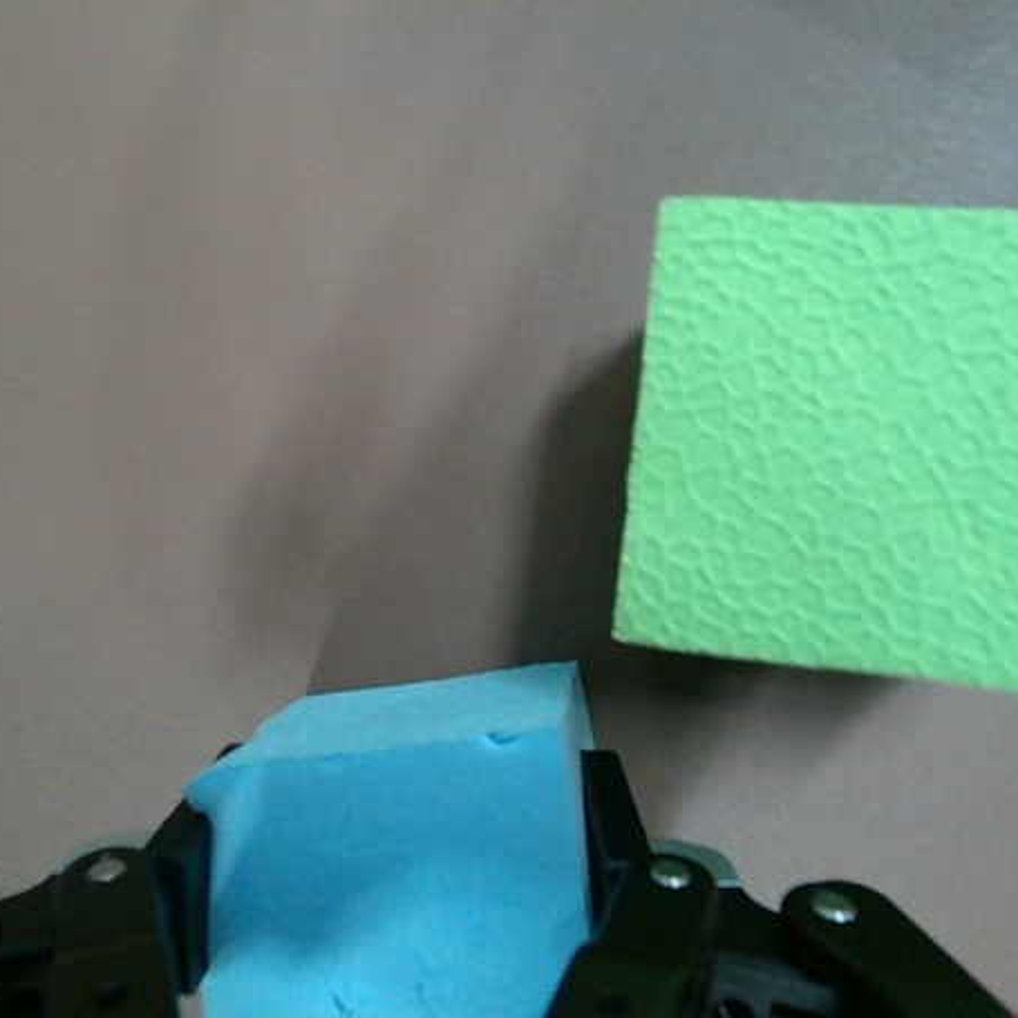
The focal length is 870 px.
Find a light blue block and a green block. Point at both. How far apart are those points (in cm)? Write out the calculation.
Light blue block: at (401, 844), depth ≈ 11.6 cm
Green block: at (893, 403), depth ≈ 11.0 cm
Offset in the image plane ≈ 8.6 cm
Depth offset = 11.6 − 11.0 = 0.6 cm
Straight-line distance = √(offset in the image plane² + depth offset²) = √(8.6² + 0.6²) = 8.6 cm
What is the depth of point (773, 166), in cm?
17.1
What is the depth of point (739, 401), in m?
0.113
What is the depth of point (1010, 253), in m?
0.109
